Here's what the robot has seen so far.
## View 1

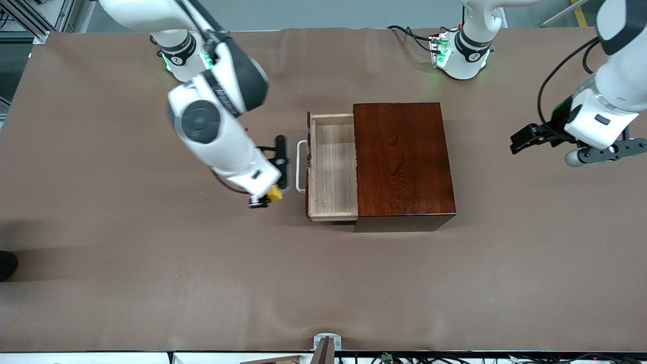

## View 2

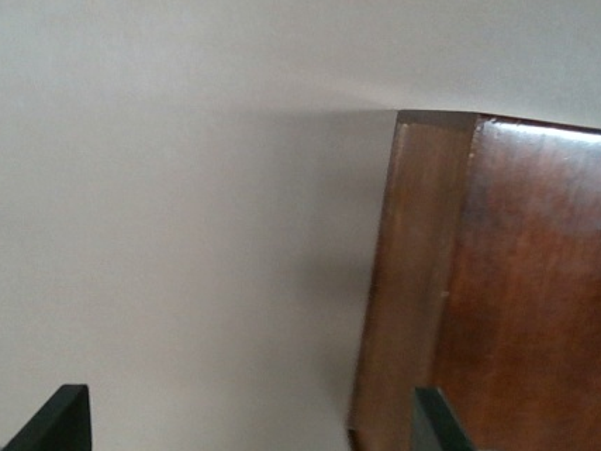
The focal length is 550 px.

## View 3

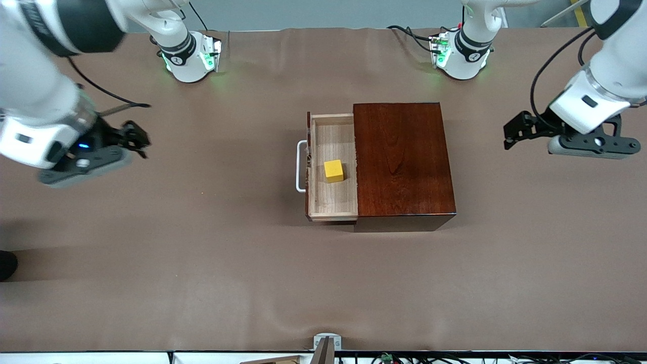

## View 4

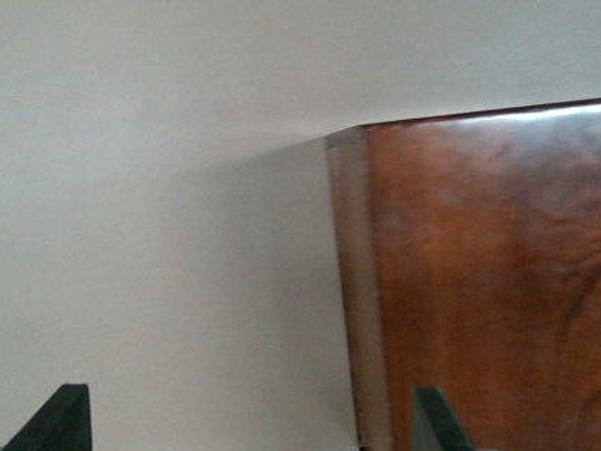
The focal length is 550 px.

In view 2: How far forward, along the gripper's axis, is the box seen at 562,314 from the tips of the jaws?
Around 183 mm.
